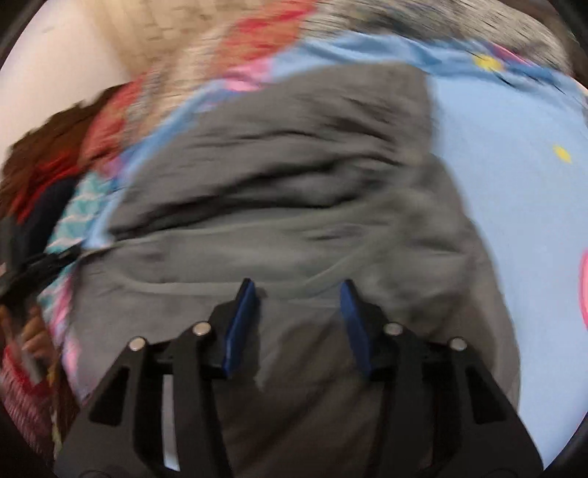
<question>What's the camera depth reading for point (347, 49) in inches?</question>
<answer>10.8 in</answer>
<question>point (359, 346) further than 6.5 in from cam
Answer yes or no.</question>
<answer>no</answer>
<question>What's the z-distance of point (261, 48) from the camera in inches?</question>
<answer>13.5 in</answer>
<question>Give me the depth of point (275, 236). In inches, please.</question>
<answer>6.0 in</answer>
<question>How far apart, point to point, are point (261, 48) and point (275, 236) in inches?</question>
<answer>16.8 in</answer>
